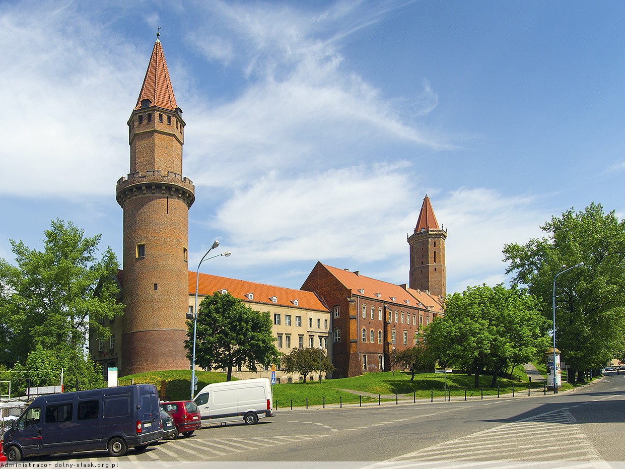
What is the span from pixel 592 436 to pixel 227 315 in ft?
108

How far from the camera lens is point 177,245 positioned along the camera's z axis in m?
53.8

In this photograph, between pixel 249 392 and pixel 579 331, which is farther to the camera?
pixel 579 331

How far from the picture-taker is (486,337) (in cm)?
4682

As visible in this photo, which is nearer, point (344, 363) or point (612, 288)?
point (612, 288)

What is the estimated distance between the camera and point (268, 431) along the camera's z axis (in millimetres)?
22694

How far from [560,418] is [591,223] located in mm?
38938

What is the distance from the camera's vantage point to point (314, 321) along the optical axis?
243 ft

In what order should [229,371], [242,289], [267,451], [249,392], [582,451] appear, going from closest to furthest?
[582,451] < [267,451] < [249,392] < [229,371] < [242,289]

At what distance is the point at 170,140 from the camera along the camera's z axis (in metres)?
56.0

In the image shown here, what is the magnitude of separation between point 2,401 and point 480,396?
3227 cm

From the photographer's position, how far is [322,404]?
1583 inches

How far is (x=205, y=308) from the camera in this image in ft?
152

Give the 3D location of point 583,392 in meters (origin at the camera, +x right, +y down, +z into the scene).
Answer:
(21.15, 12.29, 43.85)

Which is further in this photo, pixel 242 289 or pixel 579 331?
pixel 242 289

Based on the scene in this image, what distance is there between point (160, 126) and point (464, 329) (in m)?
34.2

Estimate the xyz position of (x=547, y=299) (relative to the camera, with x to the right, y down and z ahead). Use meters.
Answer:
(23.12, 6.46, 55.47)

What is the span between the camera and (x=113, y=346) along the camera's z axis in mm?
55108

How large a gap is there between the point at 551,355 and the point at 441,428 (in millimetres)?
30661

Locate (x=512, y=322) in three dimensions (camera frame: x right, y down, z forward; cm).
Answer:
(1733, 758, 4868)

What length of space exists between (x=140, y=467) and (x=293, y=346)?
5537 centimetres

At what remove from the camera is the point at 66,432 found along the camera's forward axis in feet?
60.3

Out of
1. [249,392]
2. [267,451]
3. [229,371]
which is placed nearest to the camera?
[267,451]
